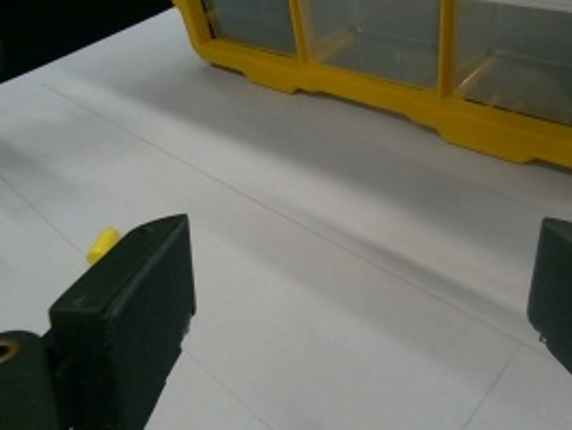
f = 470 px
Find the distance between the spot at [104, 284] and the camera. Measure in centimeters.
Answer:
About 7.3 cm.
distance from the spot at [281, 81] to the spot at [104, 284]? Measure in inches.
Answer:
About 13.0 in.
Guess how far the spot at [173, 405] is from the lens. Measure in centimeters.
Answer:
About 20.4 cm.
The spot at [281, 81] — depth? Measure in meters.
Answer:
About 0.380 m.
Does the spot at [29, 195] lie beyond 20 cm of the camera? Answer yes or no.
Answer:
Yes.
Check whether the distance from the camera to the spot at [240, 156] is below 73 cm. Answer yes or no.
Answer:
Yes.
